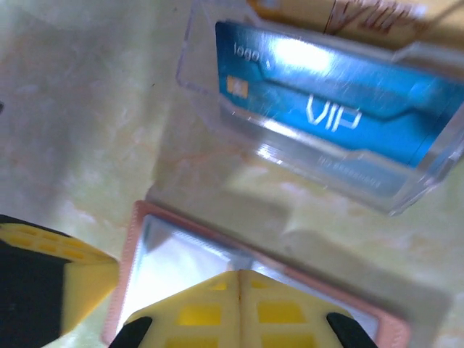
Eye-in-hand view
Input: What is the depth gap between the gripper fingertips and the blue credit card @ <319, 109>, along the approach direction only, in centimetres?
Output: 4.1
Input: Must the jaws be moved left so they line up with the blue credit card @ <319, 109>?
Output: No.
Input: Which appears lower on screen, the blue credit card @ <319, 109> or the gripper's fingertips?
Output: The gripper's fingertips.
